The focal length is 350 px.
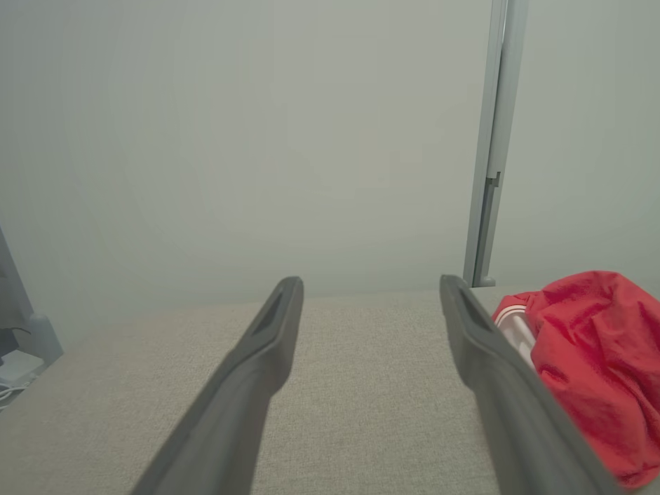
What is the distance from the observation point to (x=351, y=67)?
0.63m

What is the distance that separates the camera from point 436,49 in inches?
24.53

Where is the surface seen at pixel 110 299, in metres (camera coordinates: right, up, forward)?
(-0.450, -0.106, 0.770)

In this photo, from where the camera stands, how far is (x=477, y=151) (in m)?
0.70

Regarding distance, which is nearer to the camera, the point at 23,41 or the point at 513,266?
the point at 23,41

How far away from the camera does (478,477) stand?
0.24m

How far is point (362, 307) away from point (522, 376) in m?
0.42

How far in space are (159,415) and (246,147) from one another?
484 mm

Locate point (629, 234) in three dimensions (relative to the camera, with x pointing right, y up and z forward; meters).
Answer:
(0.755, 0.031, 0.773)

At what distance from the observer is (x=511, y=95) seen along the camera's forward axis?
2.172 ft

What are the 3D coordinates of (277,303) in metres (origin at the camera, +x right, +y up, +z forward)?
(-0.014, -0.015, 0.096)

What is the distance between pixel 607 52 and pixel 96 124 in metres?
1.00

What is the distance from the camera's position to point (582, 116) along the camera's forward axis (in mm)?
671

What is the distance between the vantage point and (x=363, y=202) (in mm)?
727

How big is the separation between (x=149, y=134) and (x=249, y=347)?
2.245 feet

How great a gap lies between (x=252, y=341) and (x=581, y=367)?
287 millimetres

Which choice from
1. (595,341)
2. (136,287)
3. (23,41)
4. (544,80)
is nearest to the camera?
(595,341)

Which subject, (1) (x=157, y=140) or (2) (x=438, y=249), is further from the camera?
(2) (x=438, y=249)

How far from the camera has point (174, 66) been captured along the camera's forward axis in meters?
0.61

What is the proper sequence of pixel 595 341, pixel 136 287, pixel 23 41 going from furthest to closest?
1. pixel 136 287
2. pixel 23 41
3. pixel 595 341

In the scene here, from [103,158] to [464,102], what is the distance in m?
0.69

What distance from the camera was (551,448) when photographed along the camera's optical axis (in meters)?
0.05
